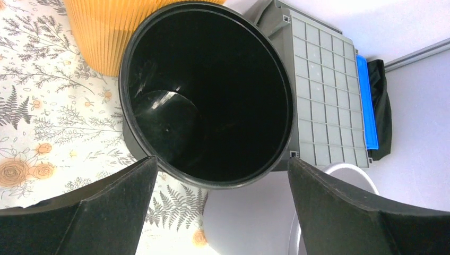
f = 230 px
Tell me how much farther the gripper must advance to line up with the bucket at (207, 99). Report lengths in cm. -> 29 centimetres
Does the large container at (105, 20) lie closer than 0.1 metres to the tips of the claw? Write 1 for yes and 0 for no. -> 0
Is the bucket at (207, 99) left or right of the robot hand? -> left
